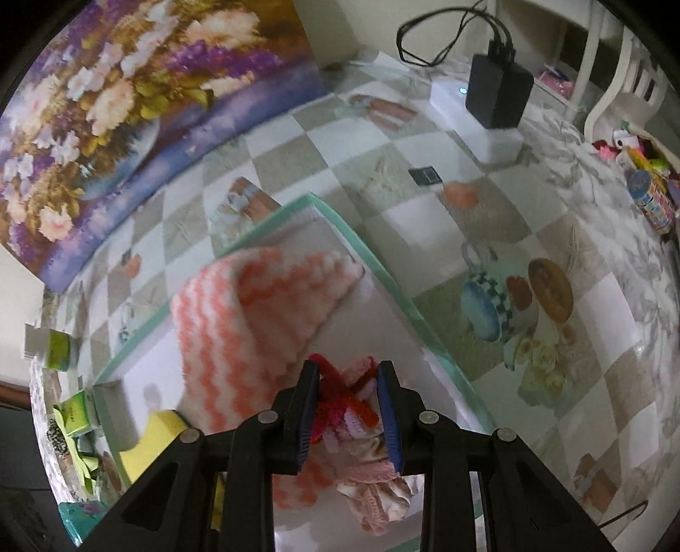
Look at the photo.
Which one is deeper in the image, point x=205, y=324 or point x=290, y=340?
The farther one is point x=290, y=340.
Tell me the distance between point x=409, y=161 and point x=288, y=299. Report lengths in cm.
That's roughly 15.7 cm.
Quick one: depth of point x=451, y=137? Report lengths in cm.
It's roughly 20.8 cm from the lens.
Which is nearer to the camera, would you say: point x=288, y=299 or point x=330, y=402?
That would be point x=330, y=402.
